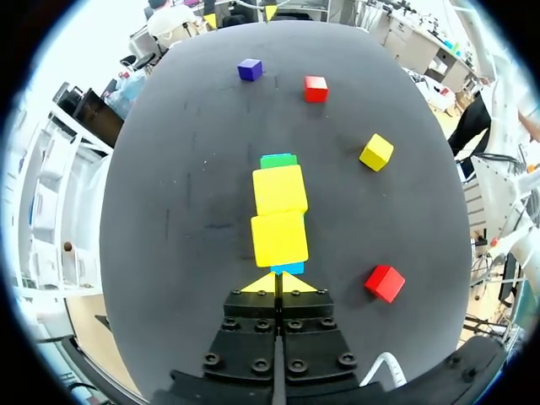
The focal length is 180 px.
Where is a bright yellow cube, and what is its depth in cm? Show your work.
Position in the image: (278, 186)
Endpoints: (255, 194), (304, 188)
Size in the image = √((304 − 255)² + (194 − 188)²) = 49 px
Actual size ≈ 3.1 cm
Depth = focal length × actual size ÷ size in the image = 180 × 3.1 ÷ 49 = 11.4 cm
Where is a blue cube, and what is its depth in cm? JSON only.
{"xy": [250, 69], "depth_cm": 22.4}
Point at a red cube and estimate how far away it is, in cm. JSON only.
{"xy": [385, 282], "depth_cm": 14.9}
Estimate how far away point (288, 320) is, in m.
0.068
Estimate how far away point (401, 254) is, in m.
0.179
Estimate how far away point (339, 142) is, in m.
0.216
